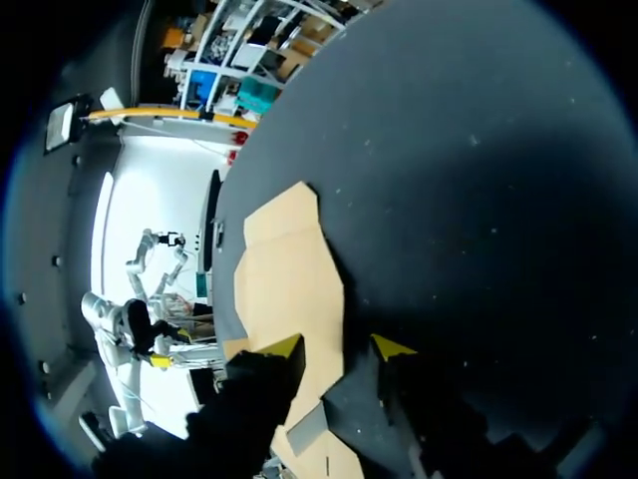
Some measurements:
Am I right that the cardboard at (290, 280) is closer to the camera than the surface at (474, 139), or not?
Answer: no
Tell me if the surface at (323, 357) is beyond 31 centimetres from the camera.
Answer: no
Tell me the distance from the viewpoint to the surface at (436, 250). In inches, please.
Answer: 3.4 inches
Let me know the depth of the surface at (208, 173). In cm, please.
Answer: 277.0 centimetres
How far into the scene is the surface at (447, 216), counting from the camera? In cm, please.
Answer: 8.3 centimetres
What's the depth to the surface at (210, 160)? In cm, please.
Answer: 277.7 centimetres
